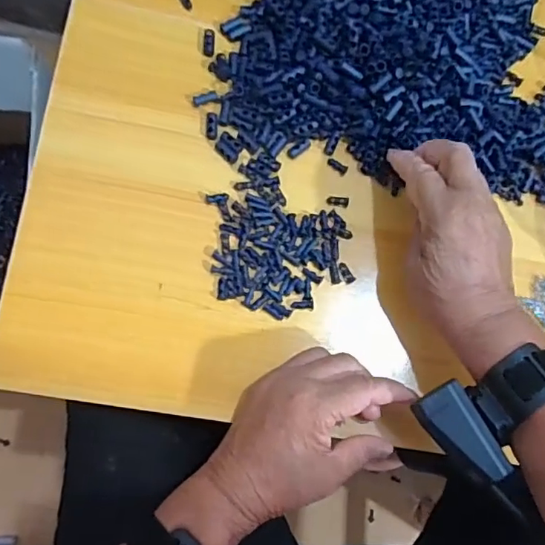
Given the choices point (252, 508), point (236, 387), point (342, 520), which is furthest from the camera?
point (342, 520)

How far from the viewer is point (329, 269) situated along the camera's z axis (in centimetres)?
40.4

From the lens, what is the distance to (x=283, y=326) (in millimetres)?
392

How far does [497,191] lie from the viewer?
42.8 cm

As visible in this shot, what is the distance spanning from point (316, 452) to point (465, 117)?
27.7cm

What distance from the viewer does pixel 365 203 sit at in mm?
417

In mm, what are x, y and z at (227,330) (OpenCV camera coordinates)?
(-31, 44, 390)

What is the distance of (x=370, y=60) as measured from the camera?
411 mm

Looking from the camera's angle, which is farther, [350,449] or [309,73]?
[309,73]

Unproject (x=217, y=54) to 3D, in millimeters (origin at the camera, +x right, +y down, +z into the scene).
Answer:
(-38, -162, 441)

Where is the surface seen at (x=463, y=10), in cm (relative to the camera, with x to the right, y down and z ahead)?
(15.2, -20.2, 43.5)

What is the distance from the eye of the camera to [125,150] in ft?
1.38

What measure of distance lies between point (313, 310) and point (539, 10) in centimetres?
32.7

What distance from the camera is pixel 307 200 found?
1.367 ft

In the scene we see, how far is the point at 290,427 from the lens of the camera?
1.075ft

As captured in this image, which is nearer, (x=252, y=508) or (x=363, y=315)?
(x=252, y=508)

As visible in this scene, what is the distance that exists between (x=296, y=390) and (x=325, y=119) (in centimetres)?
21.0

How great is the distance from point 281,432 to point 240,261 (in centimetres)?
13.3

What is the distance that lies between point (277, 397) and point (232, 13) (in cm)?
30.4

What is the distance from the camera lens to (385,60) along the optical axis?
411 mm

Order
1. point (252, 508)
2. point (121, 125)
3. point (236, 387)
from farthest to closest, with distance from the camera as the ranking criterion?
1. point (121, 125)
2. point (236, 387)
3. point (252, 508)

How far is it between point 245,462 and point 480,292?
188mm
